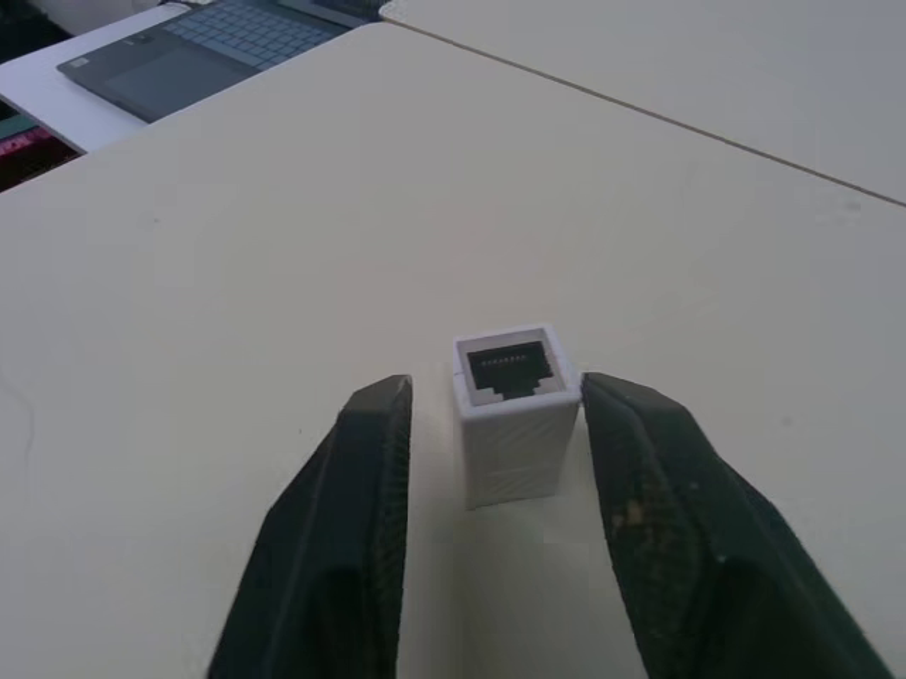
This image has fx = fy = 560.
> Camera-to-white coupler @ (514, 413) range?
Roughly 9.5 cm.
> Need the white coupler @ (514, 413)'s length.
Roughly 3.5 cm.
> Teleop here, how wide is the white coupler @ (514, 413) so I can set the jaws?
Roughly 2.1 cm.
